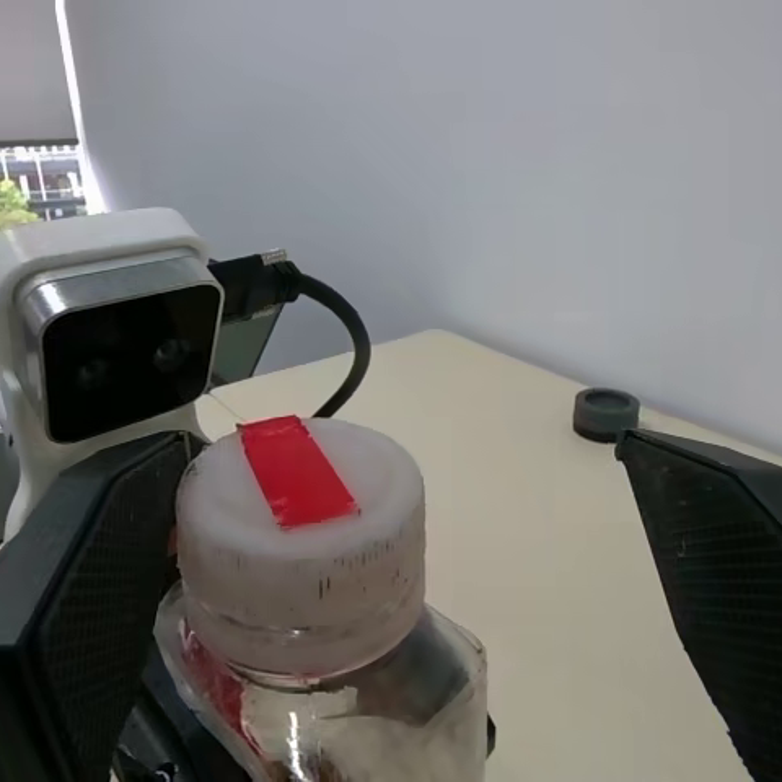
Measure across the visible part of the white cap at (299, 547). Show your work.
Actual size ~ 3.5 cm
Endpoints: (178, 547), (424, 547)
Apparent size = 424 - 178 = 246 px
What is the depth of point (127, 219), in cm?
13.8
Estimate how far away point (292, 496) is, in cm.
9.2
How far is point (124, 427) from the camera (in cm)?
14.5
